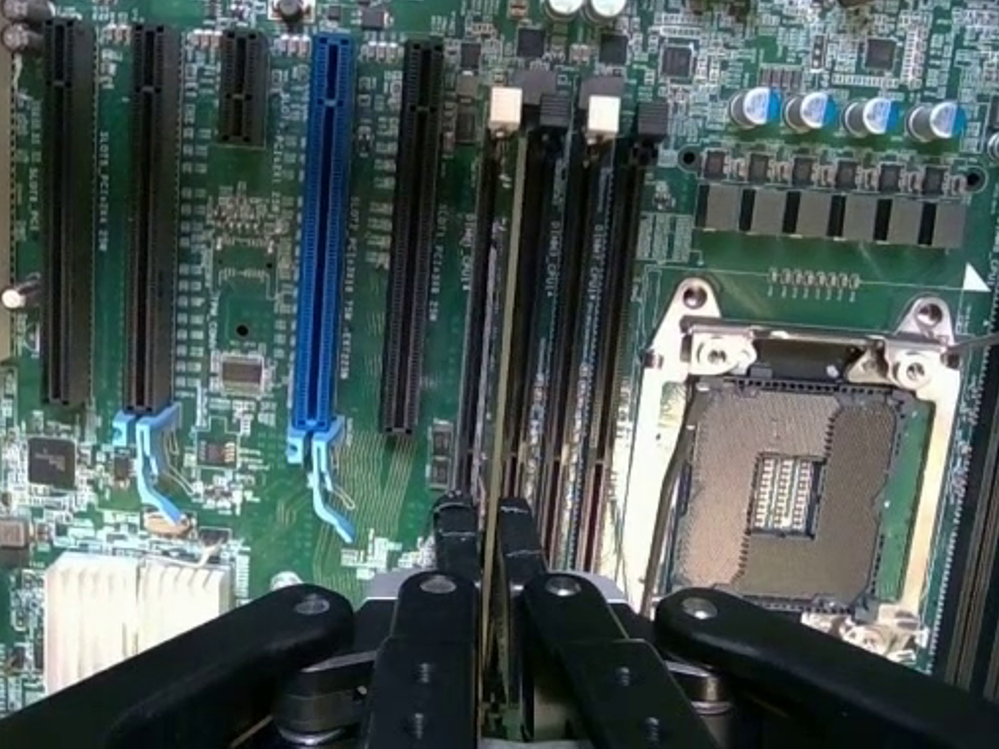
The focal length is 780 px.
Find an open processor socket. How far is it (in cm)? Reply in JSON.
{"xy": [791, 481], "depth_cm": 18.7}
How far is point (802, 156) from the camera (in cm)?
17.8
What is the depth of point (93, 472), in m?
0.194
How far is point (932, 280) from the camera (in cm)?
18.1
